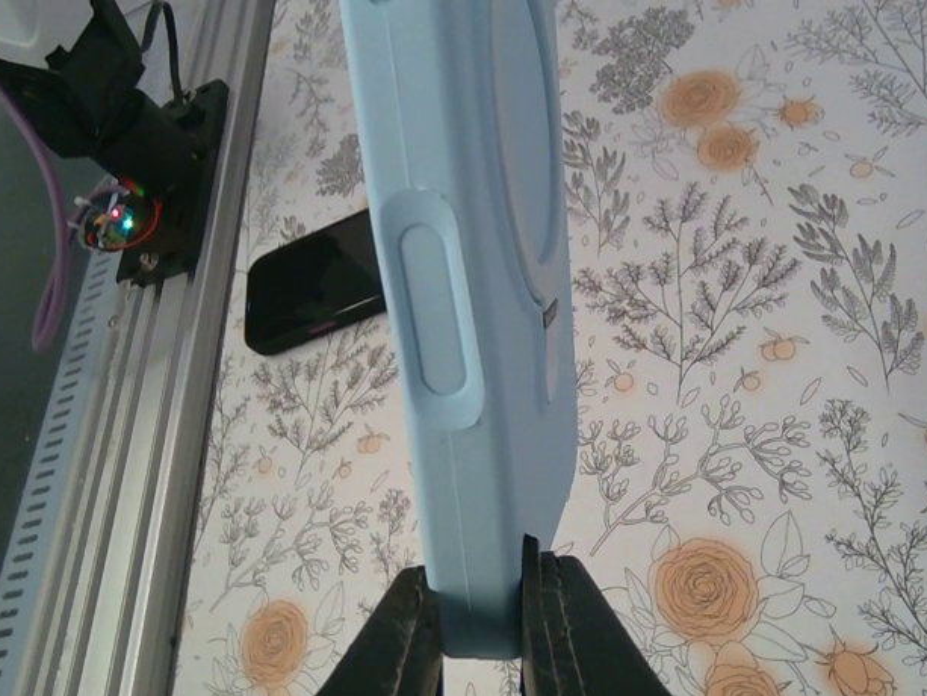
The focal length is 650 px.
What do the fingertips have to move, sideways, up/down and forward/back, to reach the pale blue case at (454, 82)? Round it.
Left: 0 cm; up: 7 cm; forward: 0 cm.
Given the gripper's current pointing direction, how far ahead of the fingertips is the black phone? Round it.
30 cm.
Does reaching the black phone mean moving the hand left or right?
Left.
